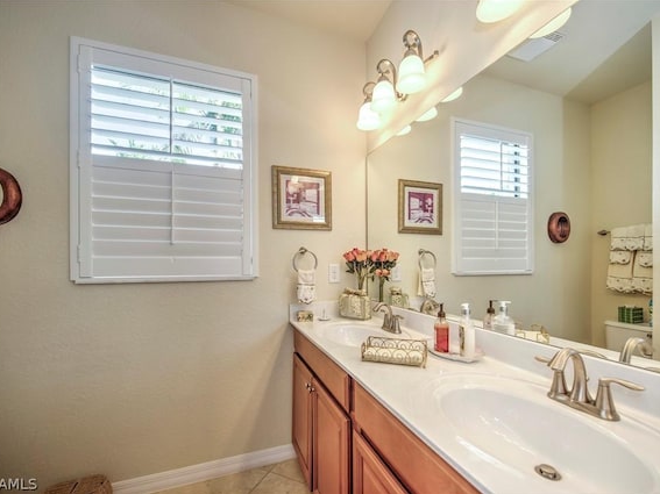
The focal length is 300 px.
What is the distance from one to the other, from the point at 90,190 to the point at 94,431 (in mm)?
1211

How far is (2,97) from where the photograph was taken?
137 cm

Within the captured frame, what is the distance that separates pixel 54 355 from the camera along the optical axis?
143 centimetres

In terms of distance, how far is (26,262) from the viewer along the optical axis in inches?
54.5

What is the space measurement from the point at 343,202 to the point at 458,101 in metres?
0.89

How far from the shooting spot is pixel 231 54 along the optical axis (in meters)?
1.76

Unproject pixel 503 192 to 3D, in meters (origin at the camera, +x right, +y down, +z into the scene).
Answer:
(0.71, -0.22, 1.23)

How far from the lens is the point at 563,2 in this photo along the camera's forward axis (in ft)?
2.97

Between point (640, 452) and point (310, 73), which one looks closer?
point (640, 452)

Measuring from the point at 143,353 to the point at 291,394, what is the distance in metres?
0.87

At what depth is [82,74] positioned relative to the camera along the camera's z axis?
1471 mm

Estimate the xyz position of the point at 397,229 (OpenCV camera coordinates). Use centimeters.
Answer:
(41, -11, 182)

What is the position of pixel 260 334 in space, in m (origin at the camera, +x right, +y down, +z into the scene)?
(-0.42, 0.52, 1.78)

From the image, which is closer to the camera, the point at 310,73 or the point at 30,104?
the point at 30,104

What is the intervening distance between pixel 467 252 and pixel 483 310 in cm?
26

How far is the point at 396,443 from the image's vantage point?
31.2 inches

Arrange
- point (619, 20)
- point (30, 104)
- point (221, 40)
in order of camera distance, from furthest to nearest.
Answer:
point (221, 40)
point (30, 104)
point (619, 20)

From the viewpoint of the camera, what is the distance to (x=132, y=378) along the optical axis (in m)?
1.55

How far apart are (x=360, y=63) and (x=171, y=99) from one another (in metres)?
1.26

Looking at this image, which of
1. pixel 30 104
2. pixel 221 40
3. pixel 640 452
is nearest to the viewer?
pixel 640 452

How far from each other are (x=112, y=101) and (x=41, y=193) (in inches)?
22.3

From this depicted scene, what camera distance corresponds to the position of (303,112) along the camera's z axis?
6.27ft
